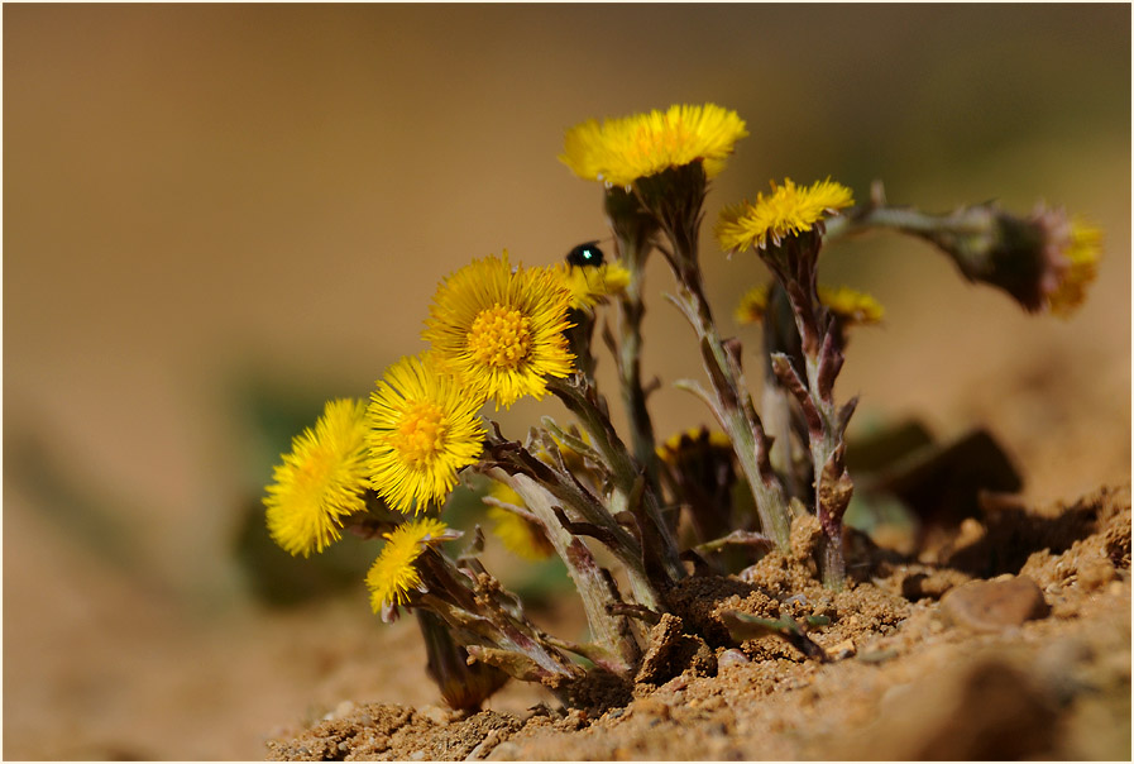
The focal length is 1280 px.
distance camera point 722,641

8.2 inches

Is the small pebble at pixel 994,603 less than 10 inches away from where the picture was taken? Yes or no?

Yes

How far from the camera would you say the cluster of yellow flowers at pixel 536,351 is?

7.6 inches

Depth estimate for point 546,310, please.

7.7 inches

